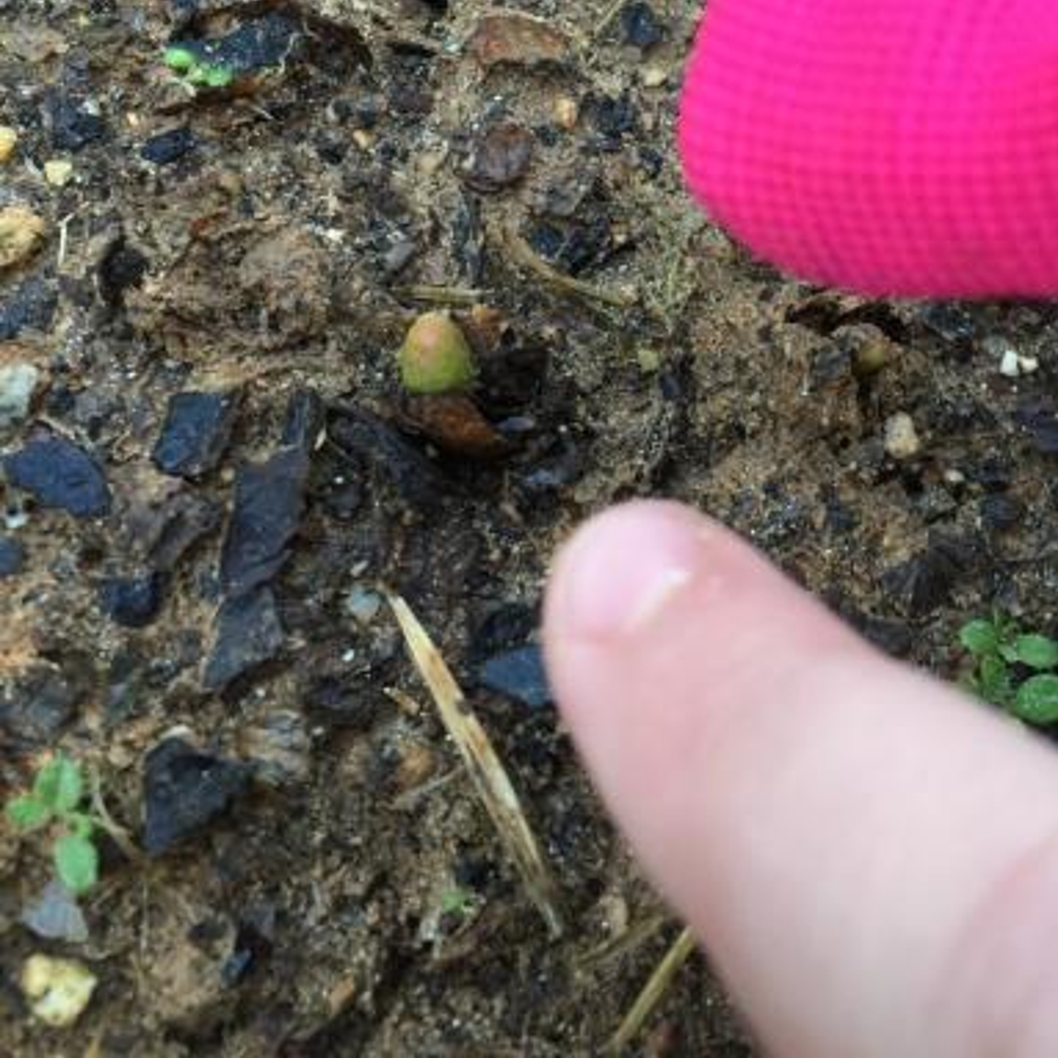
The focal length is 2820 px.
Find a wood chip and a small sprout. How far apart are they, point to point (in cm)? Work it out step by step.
Wood chip: pixel (482, 766), depth ≈ 21.2 cm
Small sprout: pixel (1015, 669), depth ≈ 22.0 cm
Gap across the image ≈ 4.2 cm
Depth gap = 22.0 - 21.2 = 0.8 cm
Total distance = sqrt(gap across the image^2 + depth gap^2) = sqrt(4.2^2 + 0.8^2) = 4.3 cm
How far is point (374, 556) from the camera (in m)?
0.22
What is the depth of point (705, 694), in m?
0.18
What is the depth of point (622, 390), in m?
0.22
